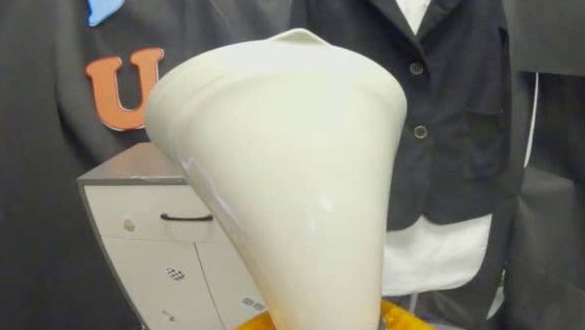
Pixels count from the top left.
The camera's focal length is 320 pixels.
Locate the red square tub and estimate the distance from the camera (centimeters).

I'd need a view that shows the red square tub, and this one doesn't.

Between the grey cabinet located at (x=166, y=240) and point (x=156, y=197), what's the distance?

~11.4cm.

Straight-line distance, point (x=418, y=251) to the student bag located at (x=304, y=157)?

No student bag in view, so I can't say.

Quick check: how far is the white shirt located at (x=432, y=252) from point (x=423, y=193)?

~14.5cm.

